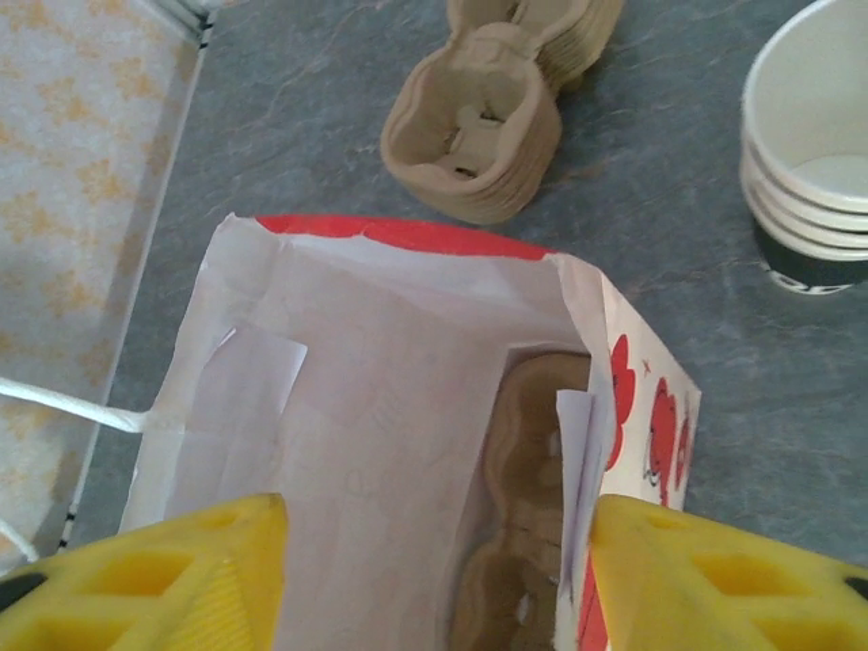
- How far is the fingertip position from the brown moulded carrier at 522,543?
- approximately 25.1 centimeters
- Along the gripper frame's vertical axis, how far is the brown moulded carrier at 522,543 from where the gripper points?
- down: 18.8 centimeters
